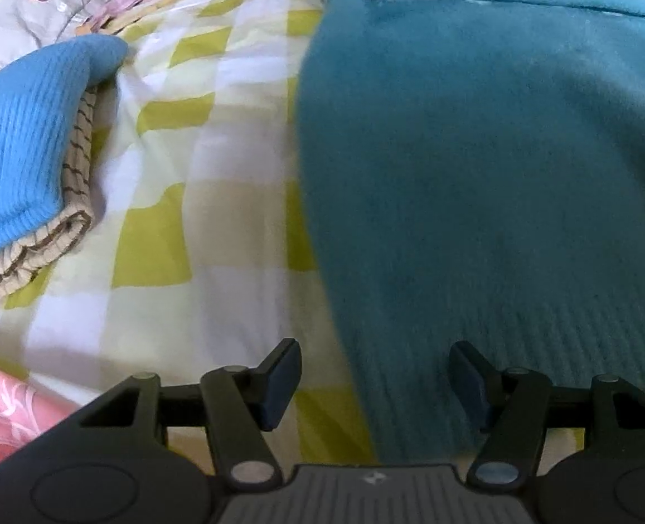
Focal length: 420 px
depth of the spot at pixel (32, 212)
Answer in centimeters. 19.5
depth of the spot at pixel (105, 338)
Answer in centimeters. 18.9
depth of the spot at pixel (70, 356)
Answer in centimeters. 18.6
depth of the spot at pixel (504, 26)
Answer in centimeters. 26.5
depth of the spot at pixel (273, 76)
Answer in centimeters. 28.0
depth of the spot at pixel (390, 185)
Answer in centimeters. 18.5
